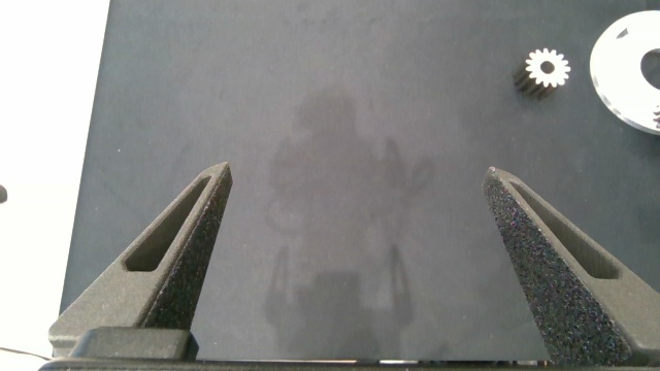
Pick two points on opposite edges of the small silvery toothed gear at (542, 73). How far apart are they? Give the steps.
True span ≈ 4.0 cm
Opposite edges: (525, 61), (559, 86)
Span in the image = sqrt((559 - 525)^2 + (86 - 61)^2) = 42 px
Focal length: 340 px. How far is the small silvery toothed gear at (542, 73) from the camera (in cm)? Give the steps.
Distance = focal length * true span / span in the image = 340 * 4.0 / 42 = 32.4 cm
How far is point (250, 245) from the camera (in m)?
0.32
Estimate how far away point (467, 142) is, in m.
0.34
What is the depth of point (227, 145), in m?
0.34
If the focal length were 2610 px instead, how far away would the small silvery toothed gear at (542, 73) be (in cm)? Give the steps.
Distance = focal length * true span / span in the image = 2610 * 4.0 / 42 = 248.6 cm
